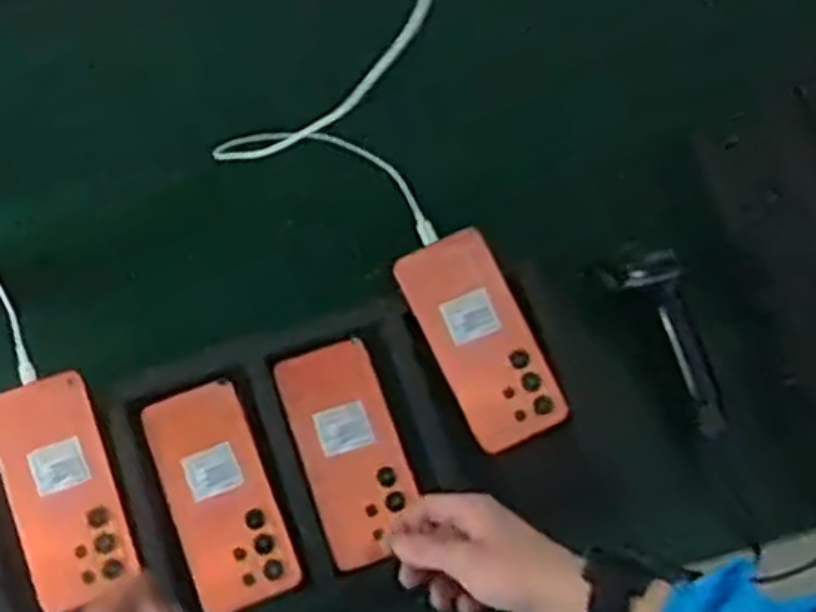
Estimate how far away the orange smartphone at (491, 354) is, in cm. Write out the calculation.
Edges: (433, 242), (531, 438)
True size parallel to the image plane ≈ 17.3 cm
Apparent size = √((531 - 433)² + (438 - 242)²) = 219 px
Focal length ≈ 970 px
Depth = focal length × true size / apparent size = 970 × 17.3 / 219 = 76.6 cm
